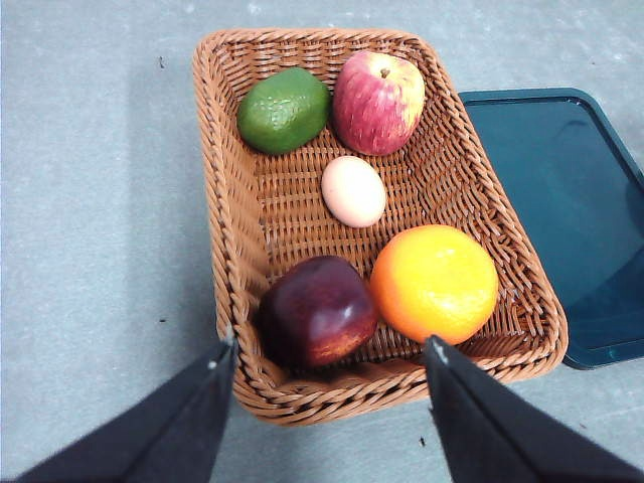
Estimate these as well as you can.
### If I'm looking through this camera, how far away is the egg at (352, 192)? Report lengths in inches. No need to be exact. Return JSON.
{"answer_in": 13}

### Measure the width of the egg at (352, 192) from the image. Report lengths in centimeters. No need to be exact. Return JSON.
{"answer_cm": 5}

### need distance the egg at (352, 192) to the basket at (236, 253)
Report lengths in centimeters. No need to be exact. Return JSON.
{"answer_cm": 10}

